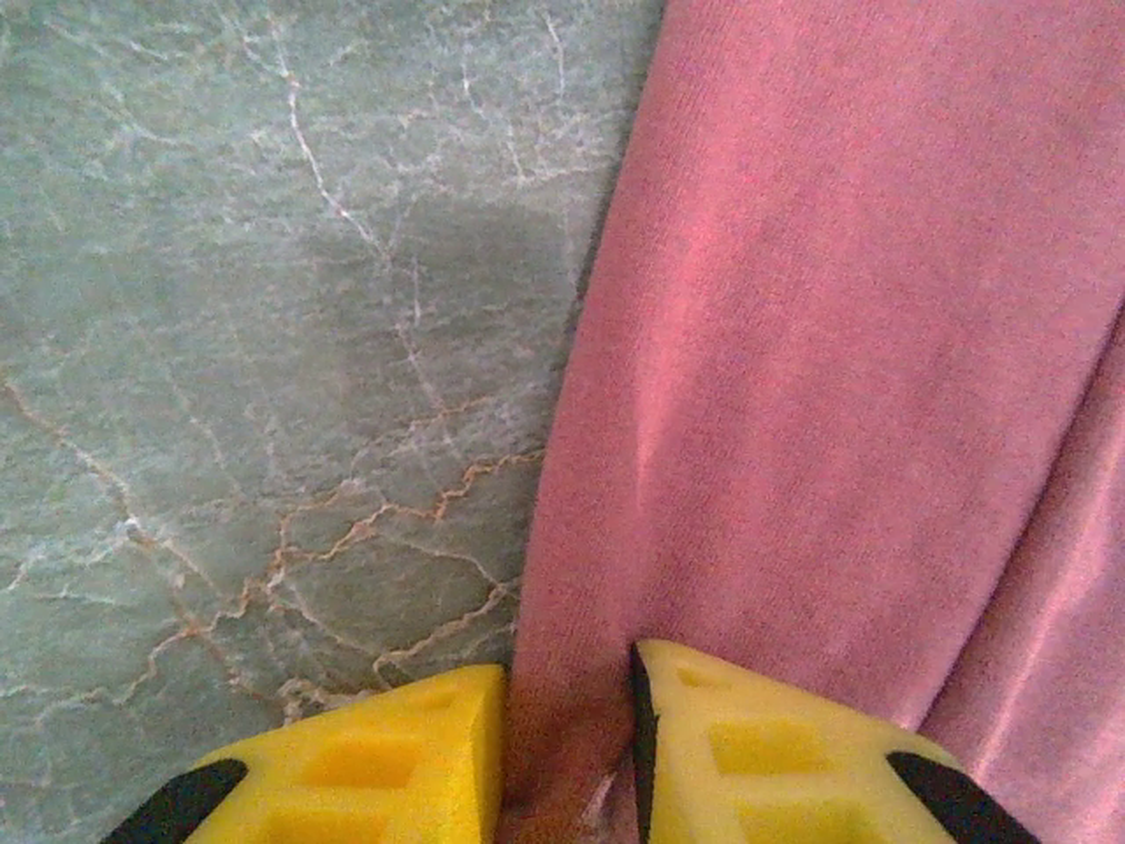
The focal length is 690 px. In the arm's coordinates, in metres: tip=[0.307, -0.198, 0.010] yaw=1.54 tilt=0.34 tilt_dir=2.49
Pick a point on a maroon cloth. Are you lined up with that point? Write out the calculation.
Maroon cloth: at (846, 333)
Going straight down, the gripper lands at: (562, 679)
Gap right in the picture ≈ 0.039 m
Gap up in the picture ≈ 0.045 m
Picture right, in the arm's axes = (cos(yaw), sin(yaw)) = (cos(1.54), sin(1.54)) = (0.031, 1.000)
Picture up, in the arm's axes = (-sin(yaw), cos(yaw)) = (-1.000, 0.031)
Move = gap right × picture right + gap up × picture up = 0.039 × (0.031, 1.000) + 0.045 × (-1.000, 0.031) = (-0.044, 0.040) m
Target = tip + move = (0.307, -0.198) + (-0.044, 0.040) = (0.263, -0.158) m
Length of the move = √((-0.044)² + 0.040²) = 0.059 m
Lined up (within 0.02 m)? 0.059 ≥ 0.02, so no
